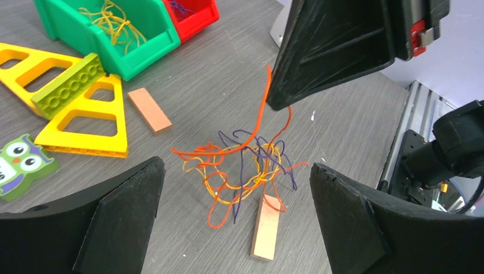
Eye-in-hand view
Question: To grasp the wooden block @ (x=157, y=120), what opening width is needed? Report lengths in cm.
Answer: 2.6 cm

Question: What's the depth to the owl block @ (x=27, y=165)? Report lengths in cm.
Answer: 25.4 cm

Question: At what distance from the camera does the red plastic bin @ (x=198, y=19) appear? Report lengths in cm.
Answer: 43.9 cm

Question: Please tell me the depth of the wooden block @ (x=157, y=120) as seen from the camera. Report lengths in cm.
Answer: 33.5 cm

